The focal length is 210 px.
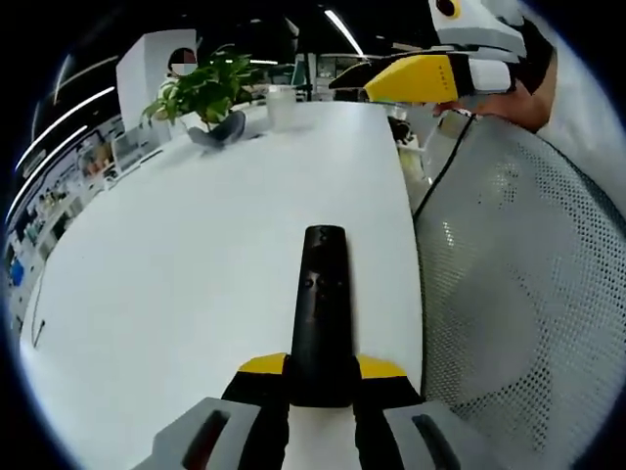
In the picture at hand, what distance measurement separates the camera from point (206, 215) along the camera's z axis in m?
0.24

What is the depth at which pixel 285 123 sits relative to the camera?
48.5cm

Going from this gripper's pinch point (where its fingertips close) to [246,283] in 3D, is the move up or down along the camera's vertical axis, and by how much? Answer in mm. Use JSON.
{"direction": "up", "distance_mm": 24}

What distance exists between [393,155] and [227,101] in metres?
0.48

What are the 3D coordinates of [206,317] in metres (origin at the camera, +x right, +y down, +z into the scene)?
(-0.095, 0.053, 0.143)

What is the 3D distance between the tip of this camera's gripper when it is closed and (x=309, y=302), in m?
0.02

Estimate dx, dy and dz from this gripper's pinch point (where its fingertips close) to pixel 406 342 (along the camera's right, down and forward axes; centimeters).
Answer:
(6.0, 1.3, 0.3)

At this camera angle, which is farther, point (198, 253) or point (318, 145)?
point (318, 145)

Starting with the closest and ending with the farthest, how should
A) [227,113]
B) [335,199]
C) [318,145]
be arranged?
[335,199] → [318,145] → [227,113]

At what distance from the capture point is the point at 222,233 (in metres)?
0.21

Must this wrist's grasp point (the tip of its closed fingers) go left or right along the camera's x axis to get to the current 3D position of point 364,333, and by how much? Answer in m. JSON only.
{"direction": "right", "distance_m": 0.031}

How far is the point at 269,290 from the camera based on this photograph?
0.531ft

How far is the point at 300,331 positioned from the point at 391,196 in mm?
211

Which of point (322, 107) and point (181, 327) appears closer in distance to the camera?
point (181, 327)

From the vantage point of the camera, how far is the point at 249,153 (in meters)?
0.40

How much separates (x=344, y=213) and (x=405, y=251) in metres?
0.08

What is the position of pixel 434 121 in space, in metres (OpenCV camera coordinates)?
(0.622, -0.731, 0.869)

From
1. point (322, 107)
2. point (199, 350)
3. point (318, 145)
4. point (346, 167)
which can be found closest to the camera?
point (199, 350)

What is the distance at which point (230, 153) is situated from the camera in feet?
1.35

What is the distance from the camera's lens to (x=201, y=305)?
150mm

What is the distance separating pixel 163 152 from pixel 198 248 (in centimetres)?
79.1

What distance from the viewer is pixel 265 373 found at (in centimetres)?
8.0

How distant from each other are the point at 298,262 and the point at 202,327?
10.0 centimetres

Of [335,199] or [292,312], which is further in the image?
[335,199]

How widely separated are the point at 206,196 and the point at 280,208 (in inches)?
5.42

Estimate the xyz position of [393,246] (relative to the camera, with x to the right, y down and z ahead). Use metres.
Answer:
(0.067, -0.006, 0.192)

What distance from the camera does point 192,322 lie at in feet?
0.46
